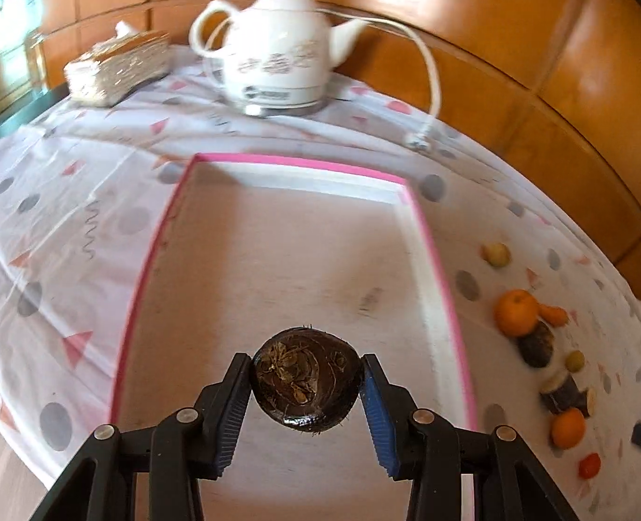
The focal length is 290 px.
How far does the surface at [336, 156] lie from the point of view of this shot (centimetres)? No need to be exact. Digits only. 27
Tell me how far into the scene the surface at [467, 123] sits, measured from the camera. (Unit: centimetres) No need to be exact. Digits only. 39
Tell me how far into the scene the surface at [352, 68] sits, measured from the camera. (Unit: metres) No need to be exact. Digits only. 0.39
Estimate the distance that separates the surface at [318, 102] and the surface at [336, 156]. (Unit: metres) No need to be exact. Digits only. 0.15
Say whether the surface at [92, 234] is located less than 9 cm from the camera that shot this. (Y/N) N.
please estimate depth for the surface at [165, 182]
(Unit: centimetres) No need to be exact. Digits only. 23
